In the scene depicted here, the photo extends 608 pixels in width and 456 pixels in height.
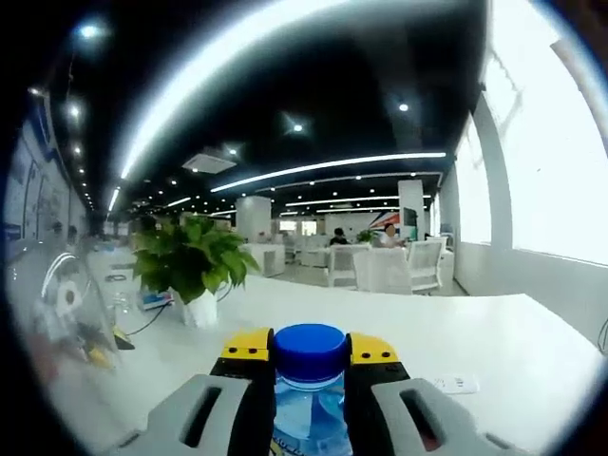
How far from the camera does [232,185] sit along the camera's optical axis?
15.760 ft

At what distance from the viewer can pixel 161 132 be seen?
2.35m

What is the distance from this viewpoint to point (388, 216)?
490.9cm

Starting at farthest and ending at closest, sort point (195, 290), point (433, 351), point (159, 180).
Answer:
point (159, 180), point (195, 290), point (433, 351)

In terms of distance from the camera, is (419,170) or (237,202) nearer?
(419,170)

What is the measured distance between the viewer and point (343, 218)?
16.530 ft

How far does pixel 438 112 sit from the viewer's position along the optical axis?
7.274 ft

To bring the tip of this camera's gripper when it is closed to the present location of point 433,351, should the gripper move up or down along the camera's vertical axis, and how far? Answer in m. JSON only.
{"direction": "down", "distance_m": 0.221}

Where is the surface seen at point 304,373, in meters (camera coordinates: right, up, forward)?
(-0.004, -0.070, 0.083)

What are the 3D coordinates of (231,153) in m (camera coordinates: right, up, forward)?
(-1.586, 1.592, 3.493)

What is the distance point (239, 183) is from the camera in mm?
4734

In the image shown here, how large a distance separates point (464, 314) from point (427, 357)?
32.3cm

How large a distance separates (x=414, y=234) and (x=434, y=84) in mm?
2802

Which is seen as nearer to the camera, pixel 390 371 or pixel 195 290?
pixel 390 371

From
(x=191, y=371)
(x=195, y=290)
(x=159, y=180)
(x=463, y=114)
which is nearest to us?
(x=191, y=371)

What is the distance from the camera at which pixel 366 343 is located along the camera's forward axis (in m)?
0.09

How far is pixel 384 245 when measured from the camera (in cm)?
364.3

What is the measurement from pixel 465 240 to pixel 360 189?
3061mm

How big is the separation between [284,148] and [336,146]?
0.99 m

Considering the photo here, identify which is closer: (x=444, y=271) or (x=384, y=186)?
(x=444, y=271)

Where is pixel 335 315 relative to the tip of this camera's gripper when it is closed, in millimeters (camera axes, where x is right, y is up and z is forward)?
(69, -221, 514)

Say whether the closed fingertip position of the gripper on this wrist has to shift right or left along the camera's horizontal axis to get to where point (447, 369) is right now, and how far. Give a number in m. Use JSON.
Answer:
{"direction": "right", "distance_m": 0.267}

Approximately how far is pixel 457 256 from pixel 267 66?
4.30 m

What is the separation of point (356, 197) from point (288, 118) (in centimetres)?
299.6

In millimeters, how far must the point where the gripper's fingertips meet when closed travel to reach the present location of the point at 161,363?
419

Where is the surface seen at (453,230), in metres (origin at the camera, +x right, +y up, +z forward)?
(3.036, 0.089, 3.551)

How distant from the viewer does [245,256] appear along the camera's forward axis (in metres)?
0.52
